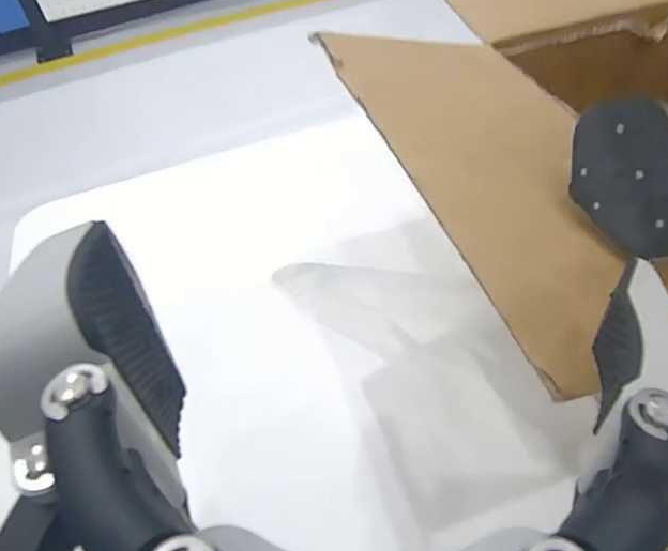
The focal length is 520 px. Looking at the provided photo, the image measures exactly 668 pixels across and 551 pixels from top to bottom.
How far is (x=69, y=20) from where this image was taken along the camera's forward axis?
206.0 cm

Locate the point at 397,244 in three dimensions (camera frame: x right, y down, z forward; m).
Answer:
(0.054, -0.026, 0.425)

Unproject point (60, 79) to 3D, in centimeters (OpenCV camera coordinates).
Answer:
(-105.8, -75.4, 196.0)

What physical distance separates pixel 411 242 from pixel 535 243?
23.5 centimetres

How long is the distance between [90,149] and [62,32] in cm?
81.8

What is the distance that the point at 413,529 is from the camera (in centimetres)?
29.2

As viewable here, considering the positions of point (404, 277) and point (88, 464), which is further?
point (404, 277)

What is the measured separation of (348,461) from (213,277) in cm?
18.6

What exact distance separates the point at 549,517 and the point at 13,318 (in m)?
0.29

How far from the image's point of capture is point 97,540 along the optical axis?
67 mm

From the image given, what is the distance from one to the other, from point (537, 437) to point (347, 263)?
0.622ft

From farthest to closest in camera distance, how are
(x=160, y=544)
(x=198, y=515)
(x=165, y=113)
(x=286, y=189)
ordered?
(x=165, y=113) > (x=286, y=189) > (x=198, y=515) > (x=160, y=544)

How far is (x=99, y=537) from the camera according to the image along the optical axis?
6.7 centimetres

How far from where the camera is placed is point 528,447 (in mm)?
310

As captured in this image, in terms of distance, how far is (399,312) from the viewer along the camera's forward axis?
382mm

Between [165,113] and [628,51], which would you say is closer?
[628,51]

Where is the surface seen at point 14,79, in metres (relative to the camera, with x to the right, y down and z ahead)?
(-1.261, -0.769, 2.000)

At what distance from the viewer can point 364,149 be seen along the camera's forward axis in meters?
0.51

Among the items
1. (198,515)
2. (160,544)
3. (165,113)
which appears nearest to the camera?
(160,544)

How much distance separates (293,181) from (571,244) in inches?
13.22

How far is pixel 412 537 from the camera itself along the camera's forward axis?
28.9 cm

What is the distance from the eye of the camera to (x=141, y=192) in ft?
1.65

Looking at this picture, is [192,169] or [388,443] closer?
[388,443]
